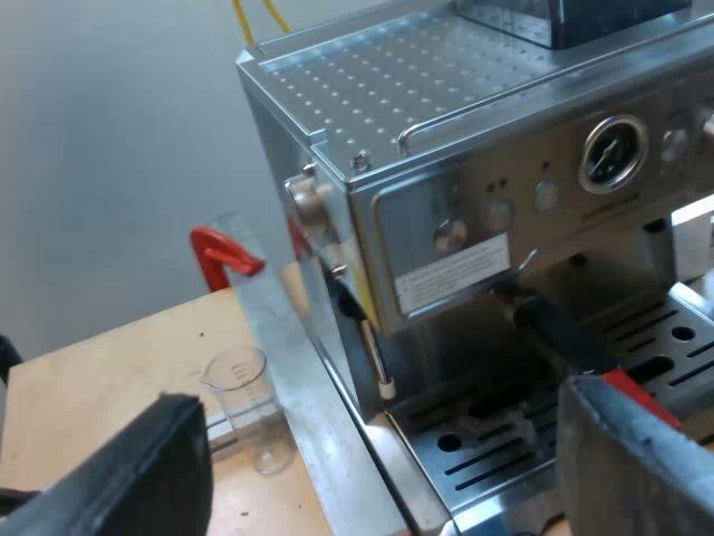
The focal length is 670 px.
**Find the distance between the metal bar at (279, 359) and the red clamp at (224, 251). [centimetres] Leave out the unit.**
20.4

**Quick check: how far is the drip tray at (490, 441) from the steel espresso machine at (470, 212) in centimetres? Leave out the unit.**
22.9

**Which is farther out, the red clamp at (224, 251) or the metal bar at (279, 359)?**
red clamp

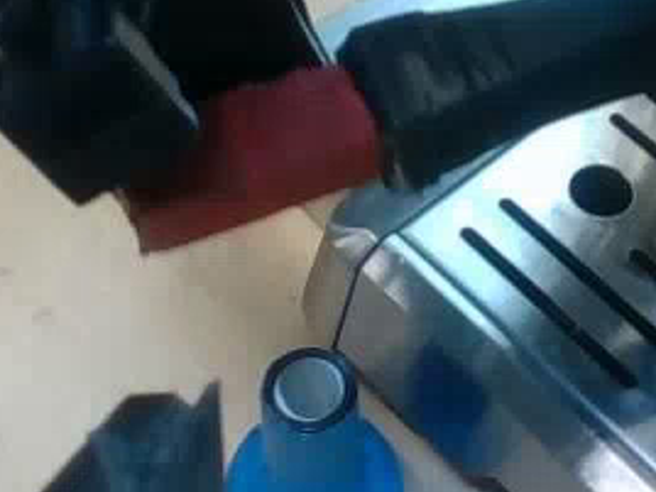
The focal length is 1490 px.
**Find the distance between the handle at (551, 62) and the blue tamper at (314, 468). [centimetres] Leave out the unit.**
15.7

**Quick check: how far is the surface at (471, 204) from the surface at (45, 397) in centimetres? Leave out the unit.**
14.2

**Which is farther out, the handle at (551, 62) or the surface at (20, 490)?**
surface at (20, 490)

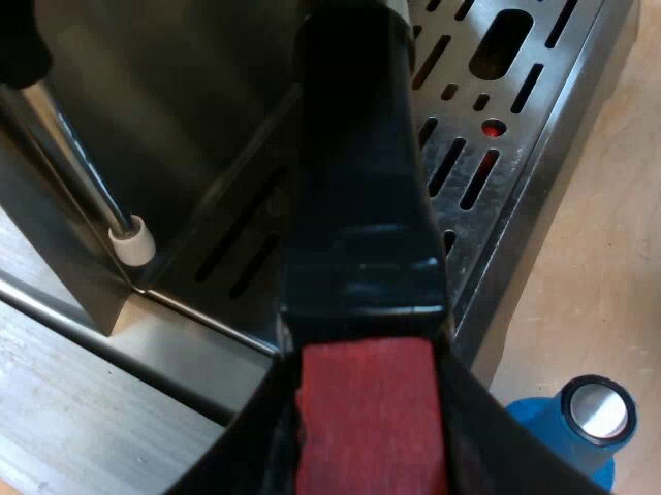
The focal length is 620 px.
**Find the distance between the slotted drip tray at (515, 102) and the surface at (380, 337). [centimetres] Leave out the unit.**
23.2

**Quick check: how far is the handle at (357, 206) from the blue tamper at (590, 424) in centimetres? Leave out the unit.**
13.8

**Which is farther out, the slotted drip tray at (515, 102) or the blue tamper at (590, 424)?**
slotted drip tray

